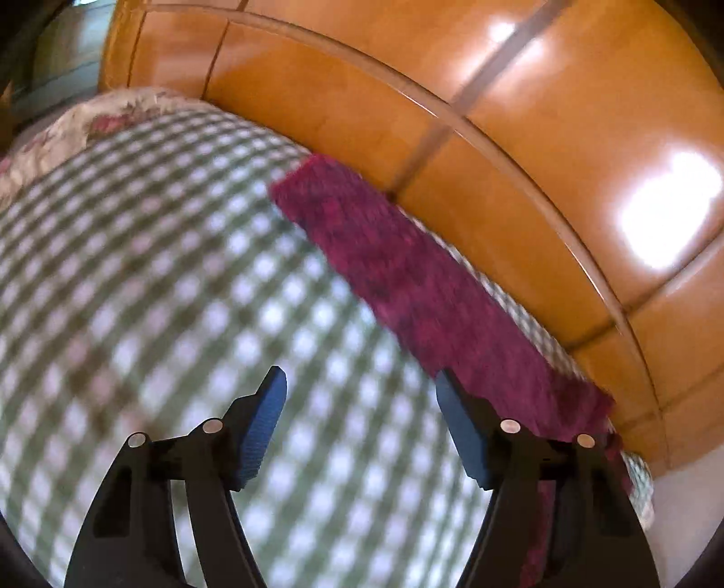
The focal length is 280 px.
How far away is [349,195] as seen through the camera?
11.37 inches

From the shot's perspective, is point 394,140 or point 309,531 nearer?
point 309,531

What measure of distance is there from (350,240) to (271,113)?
0.312 m

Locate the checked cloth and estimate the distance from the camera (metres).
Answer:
[158, 294], 0.166 metres

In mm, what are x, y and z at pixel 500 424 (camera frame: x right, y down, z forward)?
(46, 40, 77)

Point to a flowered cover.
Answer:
(68, 131)

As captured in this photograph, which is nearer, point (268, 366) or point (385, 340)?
point (268, 366)

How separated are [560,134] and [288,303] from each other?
396 millimetres

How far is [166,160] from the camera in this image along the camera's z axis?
0.745 feet

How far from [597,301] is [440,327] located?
360 millimetres

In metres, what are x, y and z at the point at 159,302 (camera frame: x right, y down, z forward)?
(-0.145, 0.000, 0.164)

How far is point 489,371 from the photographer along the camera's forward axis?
0.269 meters

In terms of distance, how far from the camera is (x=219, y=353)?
0.173 metres

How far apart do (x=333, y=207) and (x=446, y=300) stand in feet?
0.502

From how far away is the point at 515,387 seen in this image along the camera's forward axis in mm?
274

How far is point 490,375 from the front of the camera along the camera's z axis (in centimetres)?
26.6

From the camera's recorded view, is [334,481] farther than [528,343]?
No

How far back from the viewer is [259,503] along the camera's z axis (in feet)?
0.435

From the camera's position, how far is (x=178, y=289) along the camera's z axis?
7.00 inches
